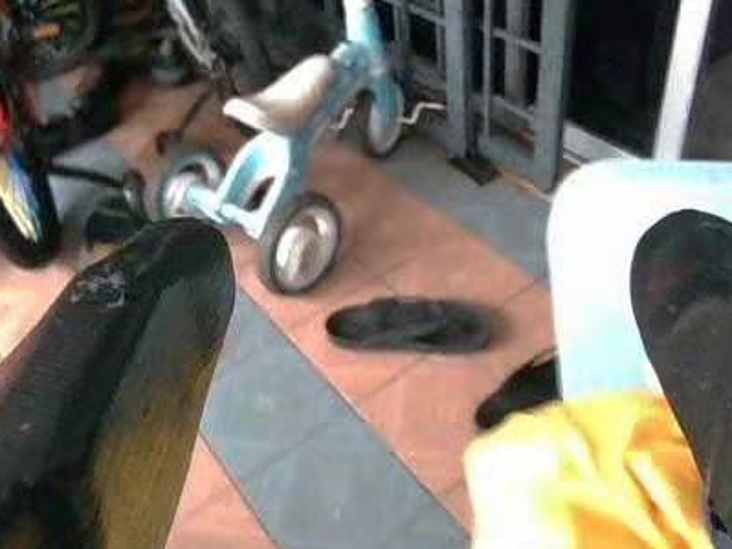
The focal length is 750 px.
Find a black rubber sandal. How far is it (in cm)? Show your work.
Pixel: (384, 325)
Endpoints: (327, 322), (490, 328)
Span in the image = sqrt((490 - 327)**2 + (328 - 322)**2) = 163 px
True span ~ 23.8 cm
Depth = focal length * true span / span in the image = 750 * 23.8 / 163 = 109.5 cm
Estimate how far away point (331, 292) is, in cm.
116.6
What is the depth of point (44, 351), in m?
0.066
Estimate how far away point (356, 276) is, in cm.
118.2
